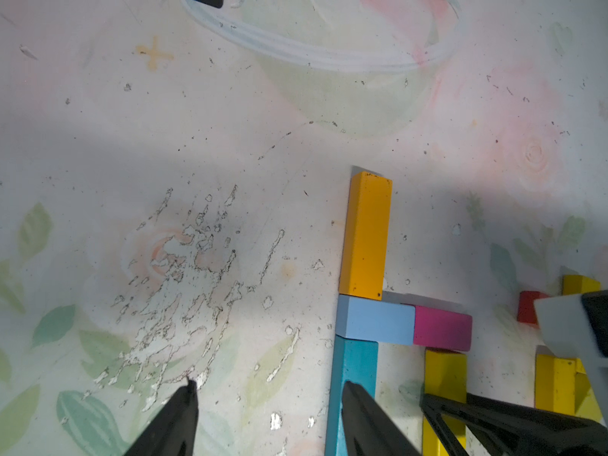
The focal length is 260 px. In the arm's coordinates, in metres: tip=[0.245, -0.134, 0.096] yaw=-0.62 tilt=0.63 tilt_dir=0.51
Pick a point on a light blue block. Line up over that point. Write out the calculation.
Light blue block: at (367, 319)
Where the gripper would land: (235, 327)
Offset right in the image ≈ 0.095 m
Offset up in the image ≈ 0.003 m
Image right, in the arm's axes = (cos(yaw), sin(yaw)) = (cos(-0.62), sin(-0.62)) = (0.814, -0.581)
Image up, in the arm's axes = (-sin(yaw), cos(yaw)) = (0.581, 0.814)
Move = offset right × image right + offset up × image up = 0.095 × (0.814, -0.581) + 0.003 × (0.581, 0.814) = (0.079, -0.053) m
New position = tip + move = (0.245, -0.134) + (0.079, -0.053) = (0.324, -0.187) m
Distance to move = √(0.079² + (-0.053)²) = 0.095 m
Lined up to begin with (within 0.02 m)? 0.095 ≥ 0.02, so no
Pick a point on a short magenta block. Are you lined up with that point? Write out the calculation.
Short magenta block: at (443, 330)
Where the gripper would land: (235, 327)
Offset right in the image ≈ 0.165 m
Offset up in the image ≈ -0.010 m
Image right, in the arm's axes = (cos(yaw), sin(yaw)) = (cos(-0.62), sin(-0.62)) = (0.814, -0.581)
Image up, in the arm's axes = (-sin(yaw), cos(yaw)) = (0.581, 0.814)
Move = offset right × image right + offset up × image up = 0.165 × (0.814, -0.581) + (-0.010) × (0.581, 0.814) = (0.128, -0.104) m
New position = tip + move = (0.245, -0.134) + (0.128, -0.104) = (0.373, -0.238) m
Distance to move = √(0.128² + (-0.104)²) = 0.165 m
Lined up (within 0.02 m)? 0.165 ≥ 0.02, so no
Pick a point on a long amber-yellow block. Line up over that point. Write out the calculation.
Long amber-yellow block: at (369, 195)
Where the gripper would land: (235, 327)
Offset right in the image ≈ 0.100 m
Offset up in the image ≈ 0.089 m
Image right, in the arm's axes = (cos(yaw), sin(yaw)) = (cos(-0.62), sin(-0.62)) = (0.814, -0.581)
Image up, in the arm's axes = (-sin(yaw), cos(yaw)) = (0.581, 0.814)
Move = offset right × image right + offset up × image up = 0.100 × (0.814, -0.581) + 0.089 × (0.581, 0.814) = (0.133, 0.014) m
New position = tip + move = (0.245, -0.134) + (0.133, 0.014) = (0.378, -0.120) m
Distance to move = √(0.133² + 0.014²) = 0.134 m
Lined up to begin with (within 0.02 m)? 0.134 ≥ 0.02, so no
